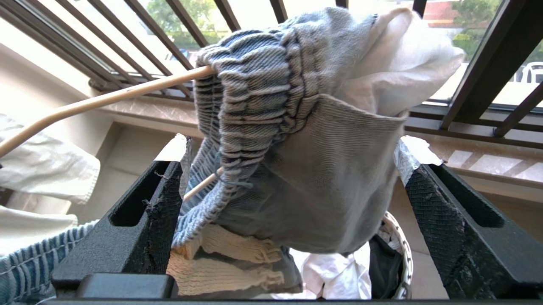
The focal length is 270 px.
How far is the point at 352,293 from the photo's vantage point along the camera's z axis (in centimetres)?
61.9

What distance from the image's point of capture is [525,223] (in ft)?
2.758

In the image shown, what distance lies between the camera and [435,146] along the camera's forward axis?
0.783 metres

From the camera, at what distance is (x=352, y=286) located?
0.626 m
